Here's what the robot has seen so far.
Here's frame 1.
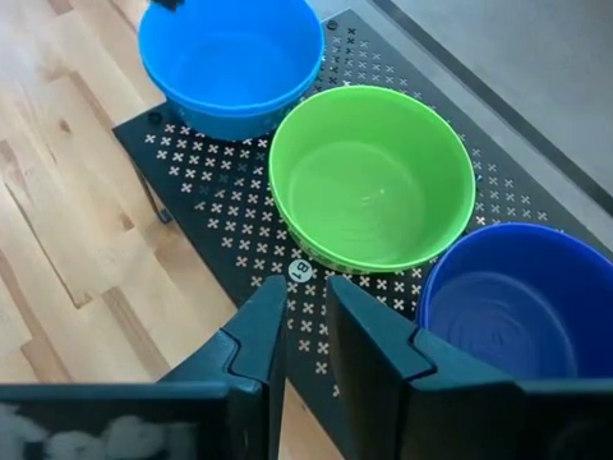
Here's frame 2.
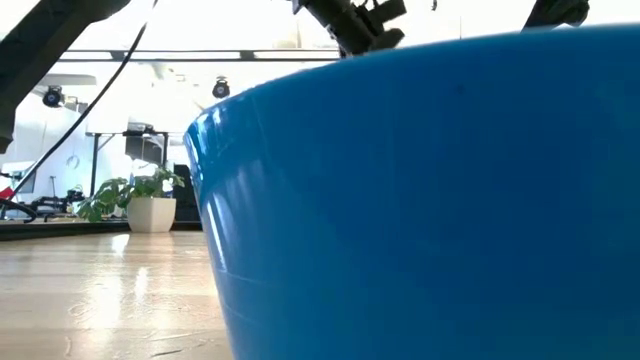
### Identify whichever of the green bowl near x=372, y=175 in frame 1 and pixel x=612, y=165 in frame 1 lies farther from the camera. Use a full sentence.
Looking at the green bowl near x=372, y=175 in frame 1 and pixel x=612, y=165 in frame 1, the one further back is pixel x=612, y=165 in frame 1.

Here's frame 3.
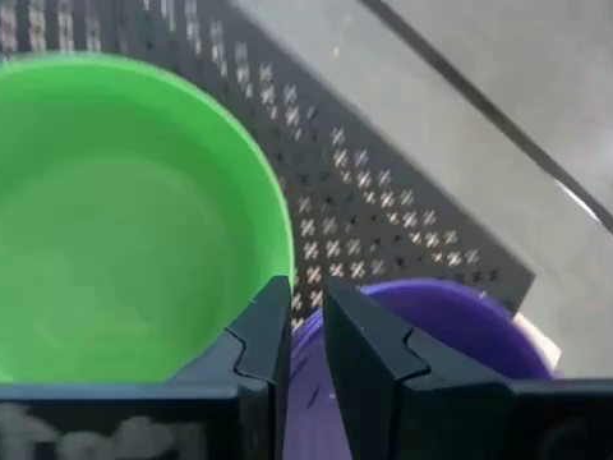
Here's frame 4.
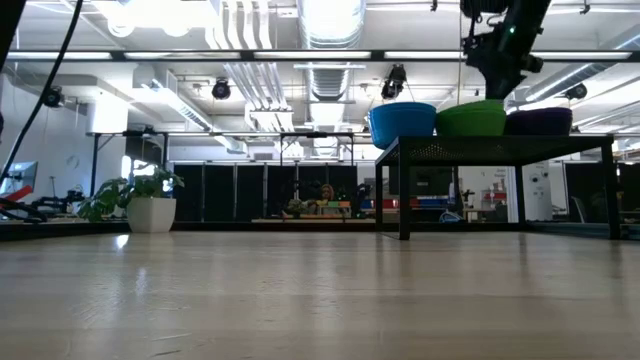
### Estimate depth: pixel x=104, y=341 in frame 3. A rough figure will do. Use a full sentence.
The depth of pixel x=104, y=341 in frame 3 is 15 cm.

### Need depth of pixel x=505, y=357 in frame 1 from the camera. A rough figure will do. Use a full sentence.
Pixel x=505, y=357 in frame 1 sits 25 cm from the camera.

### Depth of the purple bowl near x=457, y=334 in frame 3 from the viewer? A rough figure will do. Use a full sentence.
The range from the camera to the purple bowl near x=457, y=334 in frame 3 is 17 cm.

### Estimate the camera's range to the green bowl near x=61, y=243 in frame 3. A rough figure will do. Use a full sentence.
From where the picture was taken, the green bowl near x=61, y=243 in frame 3 is about 14 cm away.

